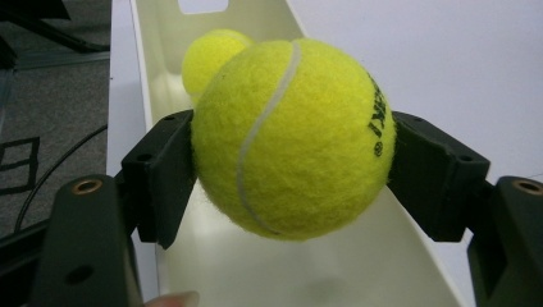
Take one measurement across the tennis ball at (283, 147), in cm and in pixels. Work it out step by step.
Physical size ≈ 6.6 cm
Edge pixels: (221, 210), (363, 68)
Size in pixels = √((363 − 221)² + (210 − 68)²) = 201 px
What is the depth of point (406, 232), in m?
0.115
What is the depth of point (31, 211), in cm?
85.9
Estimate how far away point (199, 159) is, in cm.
9.5
